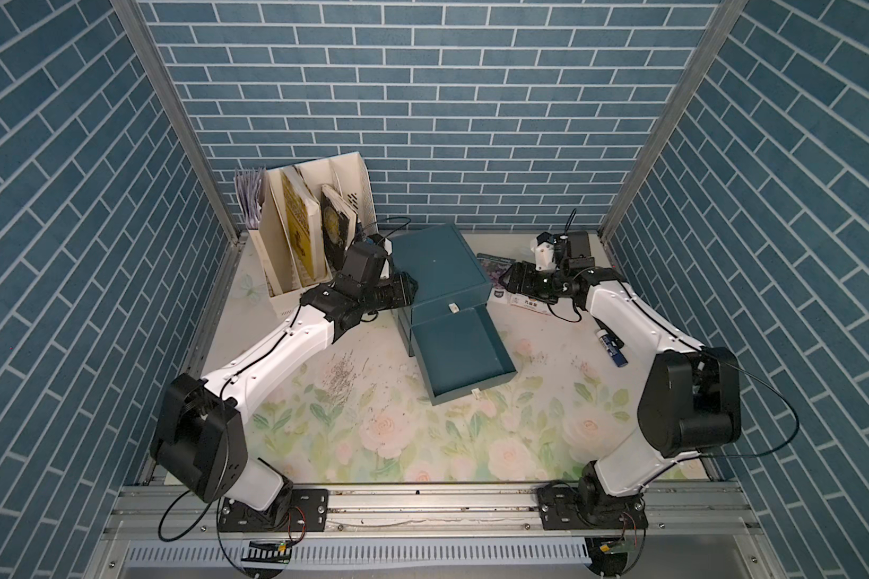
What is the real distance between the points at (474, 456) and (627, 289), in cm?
46.7
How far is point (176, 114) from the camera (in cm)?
93.7
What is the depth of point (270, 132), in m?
1.01
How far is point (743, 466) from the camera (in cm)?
77.3
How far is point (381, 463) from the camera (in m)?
0.81
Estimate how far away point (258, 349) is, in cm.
50.1
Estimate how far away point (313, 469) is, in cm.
80.5
